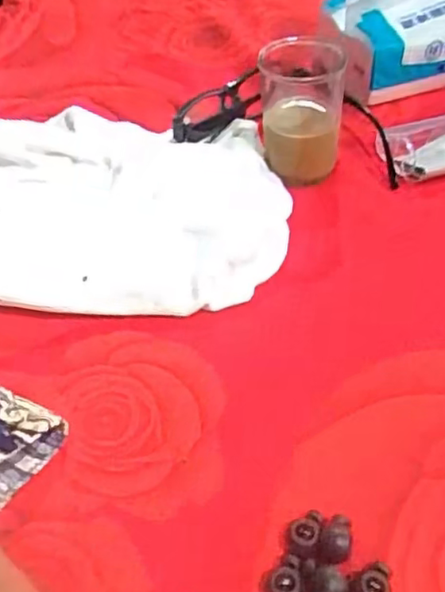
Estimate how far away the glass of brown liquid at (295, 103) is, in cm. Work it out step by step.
Edges: (298, 36), (298, 187)
Actual size ≈ 9.8 cm
Size in pixels = 187 - 36 = 151 px
Focal length ≈ 630 px
Depth = focal length * actual size / size in pixels = 630 * 9.8 / 151 = 40.9 cm
